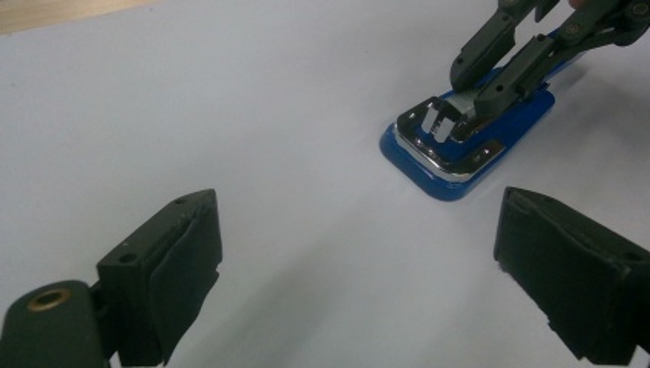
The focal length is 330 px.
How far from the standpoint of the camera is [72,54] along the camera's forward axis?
223 millimetres

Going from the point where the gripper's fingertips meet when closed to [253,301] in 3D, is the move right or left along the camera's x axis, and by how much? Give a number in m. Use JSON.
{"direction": "left", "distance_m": 0.040}

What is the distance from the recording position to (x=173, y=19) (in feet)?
0.852

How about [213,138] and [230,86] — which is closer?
[213,138]

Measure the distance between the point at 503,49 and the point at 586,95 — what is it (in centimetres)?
13.8

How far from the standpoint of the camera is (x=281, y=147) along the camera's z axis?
0.193m

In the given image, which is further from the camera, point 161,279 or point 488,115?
point 488,115

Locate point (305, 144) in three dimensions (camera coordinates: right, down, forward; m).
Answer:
(-0.011, -0.023, 0.196)

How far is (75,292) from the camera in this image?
6.1 cm

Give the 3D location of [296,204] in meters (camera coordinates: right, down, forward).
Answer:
(-0.015, 0.010, 0.171)

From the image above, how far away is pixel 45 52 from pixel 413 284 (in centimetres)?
27.3

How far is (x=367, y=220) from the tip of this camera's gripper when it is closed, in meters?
0.059

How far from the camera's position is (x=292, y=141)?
19.7cm

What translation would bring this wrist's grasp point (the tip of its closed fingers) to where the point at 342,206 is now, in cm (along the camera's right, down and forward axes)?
(-0.1, 0.4, 6.0)

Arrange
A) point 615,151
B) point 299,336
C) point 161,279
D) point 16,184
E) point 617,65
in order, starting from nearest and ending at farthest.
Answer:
point 161,279, point 299,336, point 16,184, point 615,151, point 617,65

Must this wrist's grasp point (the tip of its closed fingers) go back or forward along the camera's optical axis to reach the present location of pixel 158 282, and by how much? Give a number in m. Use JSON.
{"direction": "back", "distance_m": 0.049}

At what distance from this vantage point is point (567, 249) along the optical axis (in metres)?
0.070

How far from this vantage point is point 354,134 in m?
0.205

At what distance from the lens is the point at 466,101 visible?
0.565 feet

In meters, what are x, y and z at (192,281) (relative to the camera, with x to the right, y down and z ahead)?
(-0.031, 0.022, 0.077)

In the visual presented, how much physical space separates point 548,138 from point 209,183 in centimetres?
21.7

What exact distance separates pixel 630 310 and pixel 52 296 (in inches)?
4.17

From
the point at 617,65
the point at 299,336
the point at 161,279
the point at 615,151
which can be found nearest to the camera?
the point at 161,279

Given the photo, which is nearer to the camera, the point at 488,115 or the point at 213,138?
the point at 488,115

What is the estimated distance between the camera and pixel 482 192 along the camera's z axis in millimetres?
188

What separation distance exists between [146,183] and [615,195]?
26.6 centimetres

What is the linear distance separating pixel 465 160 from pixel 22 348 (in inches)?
7.07
